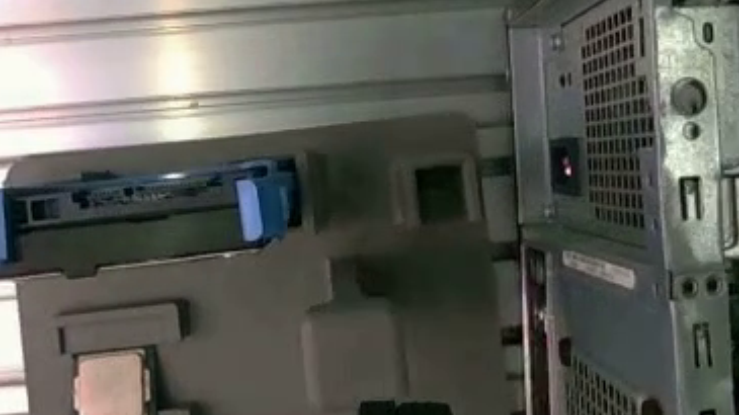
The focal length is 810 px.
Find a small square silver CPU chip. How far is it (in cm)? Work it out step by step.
Pixel: (112, 383)
Endpoints: (74, 394), (149, 386)
Span in pixels = sqrt((149 - 74)^2 + (394 - 386)^2) = 75 px
Real span ≈ 3.3 cm
Distance from the camera = focal length * real span / span in pixels = 810 * 3.3 / 75 = 35.6 cm
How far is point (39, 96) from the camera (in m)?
0.378
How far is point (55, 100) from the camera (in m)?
0.378
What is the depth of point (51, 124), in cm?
37.8
